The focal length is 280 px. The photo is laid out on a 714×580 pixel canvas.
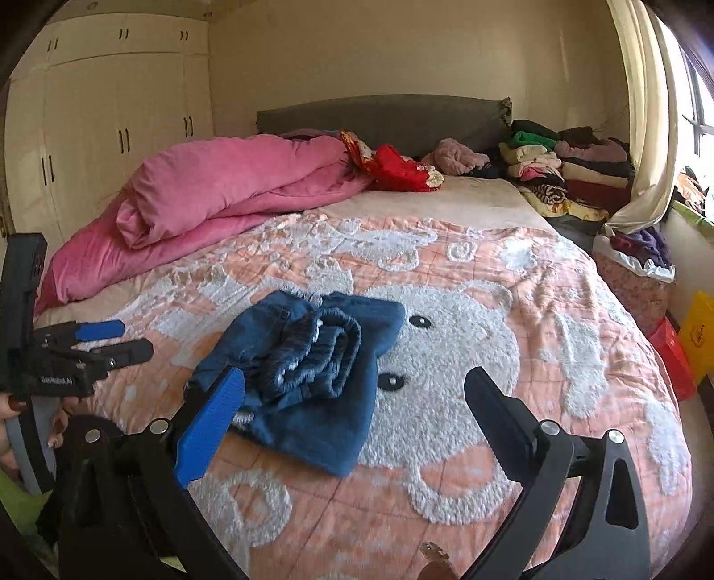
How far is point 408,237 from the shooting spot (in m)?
0.619

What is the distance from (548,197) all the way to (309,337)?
1604 millimetres

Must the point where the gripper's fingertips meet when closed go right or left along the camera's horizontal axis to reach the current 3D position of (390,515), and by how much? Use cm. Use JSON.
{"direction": "right", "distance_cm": 2.7}

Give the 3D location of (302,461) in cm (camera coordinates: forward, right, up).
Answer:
(20.9, -4.6, -15.0)

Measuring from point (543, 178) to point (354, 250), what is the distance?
1428 mm

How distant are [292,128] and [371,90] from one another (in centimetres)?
75.6

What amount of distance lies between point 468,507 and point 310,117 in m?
2.509

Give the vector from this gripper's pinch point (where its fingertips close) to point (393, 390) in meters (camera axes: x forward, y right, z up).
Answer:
(0.135, 0.039, -0.061)

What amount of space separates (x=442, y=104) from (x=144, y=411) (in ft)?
7.547

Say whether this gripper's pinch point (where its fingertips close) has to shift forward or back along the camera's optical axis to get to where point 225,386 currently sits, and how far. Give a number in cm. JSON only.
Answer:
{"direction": "back", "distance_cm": 3.7}

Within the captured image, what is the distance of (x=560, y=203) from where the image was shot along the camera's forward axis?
3.879 ft

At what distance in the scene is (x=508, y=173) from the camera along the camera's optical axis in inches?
57.98

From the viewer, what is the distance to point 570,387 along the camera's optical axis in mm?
227

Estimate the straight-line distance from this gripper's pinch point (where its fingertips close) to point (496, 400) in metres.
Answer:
0.069

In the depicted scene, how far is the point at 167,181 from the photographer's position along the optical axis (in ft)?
1.660

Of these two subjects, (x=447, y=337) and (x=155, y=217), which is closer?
(x=447, y=337)

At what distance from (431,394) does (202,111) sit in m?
3.270

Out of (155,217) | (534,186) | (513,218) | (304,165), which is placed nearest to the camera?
(155,217)

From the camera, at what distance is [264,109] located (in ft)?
6.961

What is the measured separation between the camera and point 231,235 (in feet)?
2.481

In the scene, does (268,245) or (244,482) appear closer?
(244,482)

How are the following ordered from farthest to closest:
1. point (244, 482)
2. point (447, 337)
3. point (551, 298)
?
point (551, 298) → point (447, 337) → point (244, 482)

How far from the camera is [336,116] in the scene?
1.901 m

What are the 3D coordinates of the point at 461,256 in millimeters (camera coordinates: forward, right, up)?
(512, 213, 74)

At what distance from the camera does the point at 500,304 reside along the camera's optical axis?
1.238 feet

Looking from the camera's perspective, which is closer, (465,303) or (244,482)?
(244,482)

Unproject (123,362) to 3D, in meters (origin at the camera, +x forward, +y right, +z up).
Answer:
(0.136, -0.161, -0.048)
